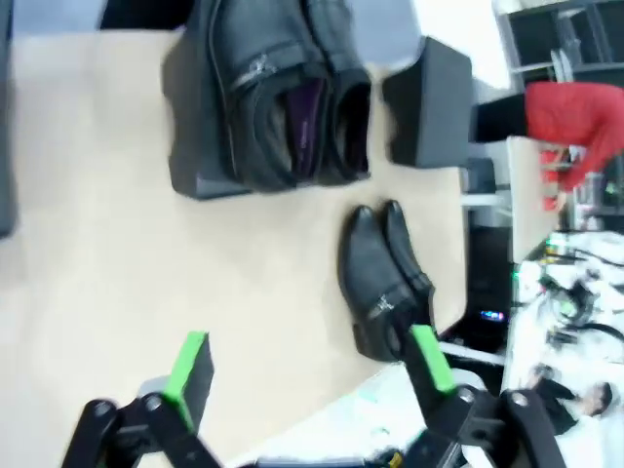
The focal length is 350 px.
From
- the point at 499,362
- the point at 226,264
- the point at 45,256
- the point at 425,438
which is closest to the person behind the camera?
the point at 425,438

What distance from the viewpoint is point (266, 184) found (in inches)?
12.98

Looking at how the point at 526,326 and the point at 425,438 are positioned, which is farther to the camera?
the point at 526,326

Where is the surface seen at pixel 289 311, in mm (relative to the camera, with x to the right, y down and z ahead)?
(-32, 106, 513)

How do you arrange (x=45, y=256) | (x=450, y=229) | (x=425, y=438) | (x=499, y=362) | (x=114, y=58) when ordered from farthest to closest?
1. (x=499, y=362)
2. (x=450, y=229)
3. (x=114, y=58)
4. (x=45, y=256)
5. (x=425, y=438)

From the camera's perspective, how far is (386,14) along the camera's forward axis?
1.781 m

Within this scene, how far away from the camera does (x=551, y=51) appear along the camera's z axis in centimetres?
297.5

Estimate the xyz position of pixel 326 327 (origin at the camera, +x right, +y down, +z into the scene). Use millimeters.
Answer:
(24, 141, 560)

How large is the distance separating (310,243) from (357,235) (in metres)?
0.077

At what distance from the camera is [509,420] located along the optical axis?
0.277 feet

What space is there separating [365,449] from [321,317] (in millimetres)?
562

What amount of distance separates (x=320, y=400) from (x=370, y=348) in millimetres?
123

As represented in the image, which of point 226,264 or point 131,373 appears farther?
point 226,264

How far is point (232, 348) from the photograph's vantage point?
0.453 meters

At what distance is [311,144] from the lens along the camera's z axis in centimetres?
33.5

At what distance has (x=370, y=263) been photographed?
1.820 ft

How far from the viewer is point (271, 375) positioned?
1.620 feet

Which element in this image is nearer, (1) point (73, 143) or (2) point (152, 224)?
(1) point (73, 143)

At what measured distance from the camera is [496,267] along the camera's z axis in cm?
162.5

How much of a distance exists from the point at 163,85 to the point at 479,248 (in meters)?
2.072

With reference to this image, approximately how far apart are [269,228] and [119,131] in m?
0.238

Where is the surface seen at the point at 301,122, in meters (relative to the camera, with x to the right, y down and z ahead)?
(-0.009, -0.111, 0.322)

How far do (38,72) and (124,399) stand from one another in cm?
39.3
